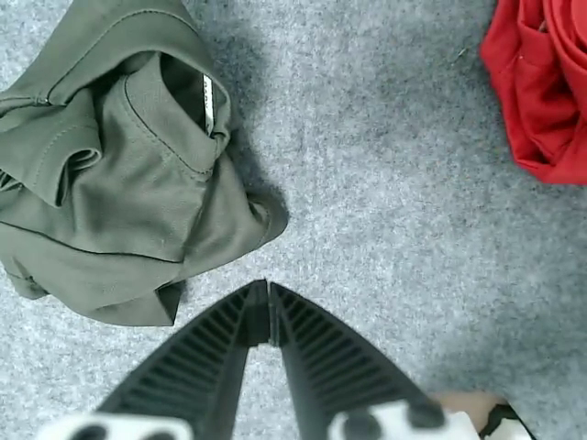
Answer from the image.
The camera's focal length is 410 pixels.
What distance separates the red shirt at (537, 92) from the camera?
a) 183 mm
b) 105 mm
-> a) 183 mm
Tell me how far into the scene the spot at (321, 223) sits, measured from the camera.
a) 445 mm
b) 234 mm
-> b) 234 mm
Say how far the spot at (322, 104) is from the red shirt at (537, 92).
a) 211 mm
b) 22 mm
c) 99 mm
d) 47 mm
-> c) 99 mm
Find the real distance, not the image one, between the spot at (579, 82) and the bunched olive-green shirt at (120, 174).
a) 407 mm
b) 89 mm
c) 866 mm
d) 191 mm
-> d) 191 mm
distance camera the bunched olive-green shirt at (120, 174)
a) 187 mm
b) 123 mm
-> a) 187 mm
